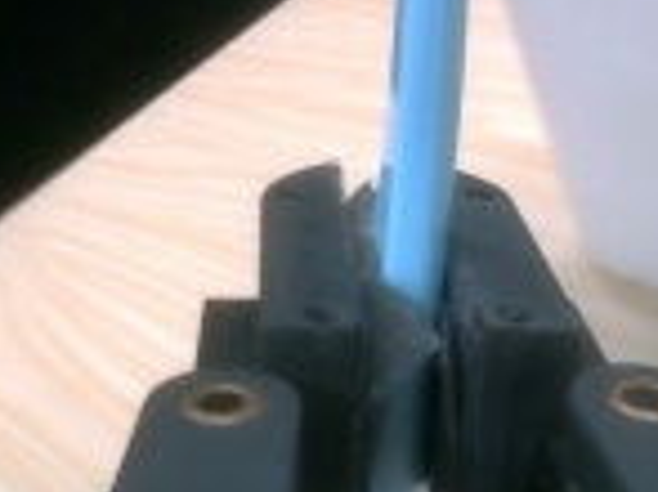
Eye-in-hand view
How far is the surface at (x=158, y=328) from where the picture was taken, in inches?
14.1
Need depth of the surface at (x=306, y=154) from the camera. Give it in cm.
41.2
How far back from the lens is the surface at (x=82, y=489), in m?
0.312
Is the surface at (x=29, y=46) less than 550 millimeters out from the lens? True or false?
False
